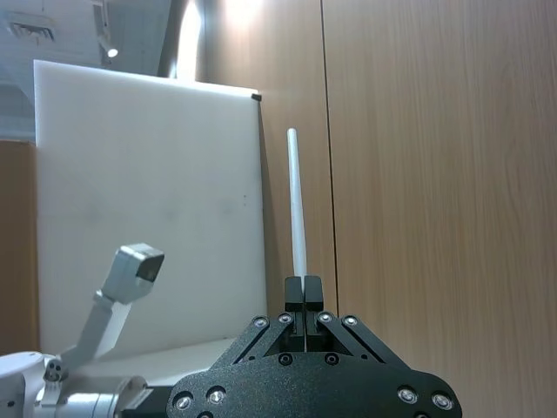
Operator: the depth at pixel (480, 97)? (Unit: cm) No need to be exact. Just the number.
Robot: 37
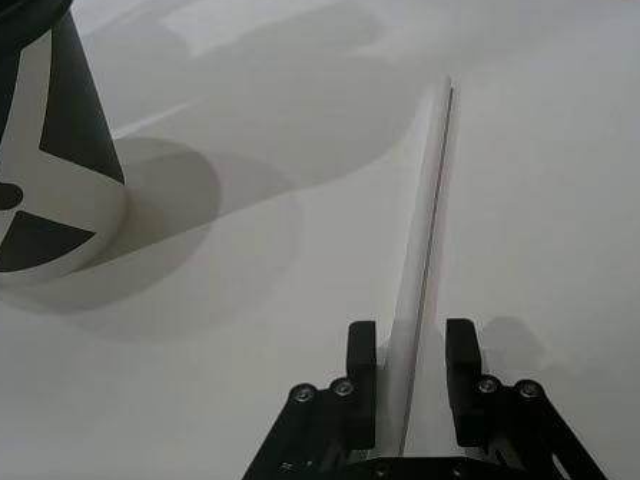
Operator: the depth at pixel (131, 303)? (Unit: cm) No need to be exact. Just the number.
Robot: 20
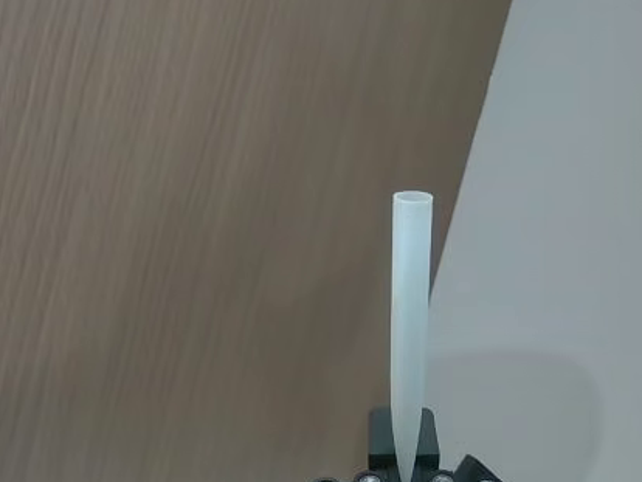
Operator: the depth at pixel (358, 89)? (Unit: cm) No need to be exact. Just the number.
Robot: 57
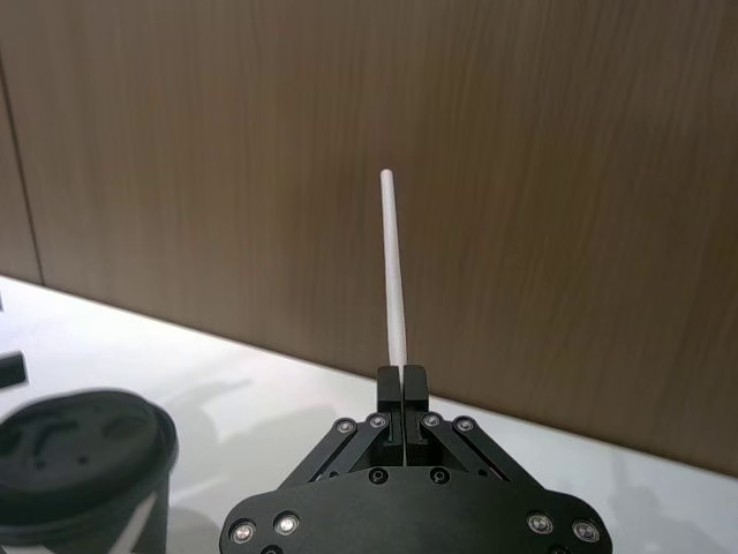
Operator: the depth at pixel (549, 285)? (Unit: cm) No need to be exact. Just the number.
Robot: 37
